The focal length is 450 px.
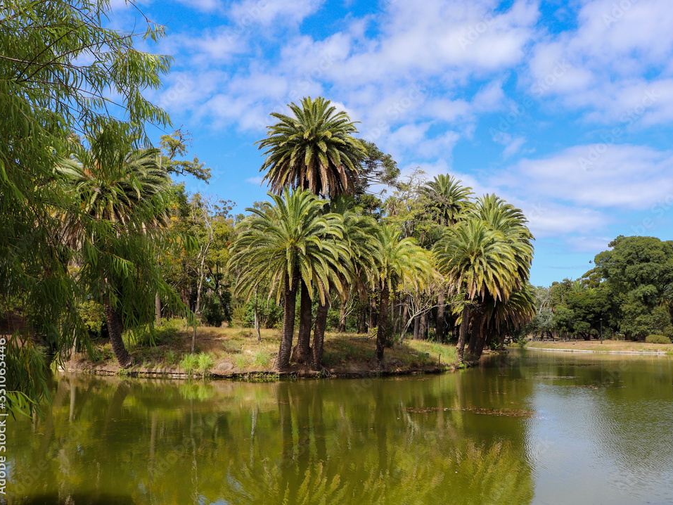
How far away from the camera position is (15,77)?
569 centimetres

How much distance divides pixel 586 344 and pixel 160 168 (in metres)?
71.3

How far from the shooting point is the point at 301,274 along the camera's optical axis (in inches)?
1009

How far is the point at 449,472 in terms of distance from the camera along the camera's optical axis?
10187 millimetres

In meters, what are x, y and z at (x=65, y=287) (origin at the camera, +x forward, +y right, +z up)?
(5.86, -3.55, -0.46)

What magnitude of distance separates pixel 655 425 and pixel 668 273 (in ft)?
211

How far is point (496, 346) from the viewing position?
5989cm

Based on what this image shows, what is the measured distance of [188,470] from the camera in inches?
395

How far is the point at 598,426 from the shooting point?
15.1m

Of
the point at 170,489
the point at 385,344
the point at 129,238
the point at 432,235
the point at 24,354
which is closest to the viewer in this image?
the point at 24,354

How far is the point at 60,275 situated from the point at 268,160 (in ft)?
84.3

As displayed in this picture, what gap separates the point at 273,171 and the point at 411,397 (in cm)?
1761

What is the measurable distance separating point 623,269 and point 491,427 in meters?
72.5

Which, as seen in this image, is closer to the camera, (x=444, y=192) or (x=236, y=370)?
(x=236, y=370)

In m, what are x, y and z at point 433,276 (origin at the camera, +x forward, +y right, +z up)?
(30.35, 6.60, -1.60)

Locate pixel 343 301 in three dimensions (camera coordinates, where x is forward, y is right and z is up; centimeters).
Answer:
(2534, 40, -277)

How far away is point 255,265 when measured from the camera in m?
25.7

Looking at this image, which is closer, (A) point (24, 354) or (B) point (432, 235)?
(A) point (24, 354)

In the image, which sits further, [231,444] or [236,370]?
[236,370]

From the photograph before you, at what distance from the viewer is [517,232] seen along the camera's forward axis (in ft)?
135

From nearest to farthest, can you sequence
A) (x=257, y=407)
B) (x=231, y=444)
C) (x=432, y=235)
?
(x=231, y=444) < (x=257, y=407) < (x=432, y=235)

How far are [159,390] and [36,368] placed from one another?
18.3m

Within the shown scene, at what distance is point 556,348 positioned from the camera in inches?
2910
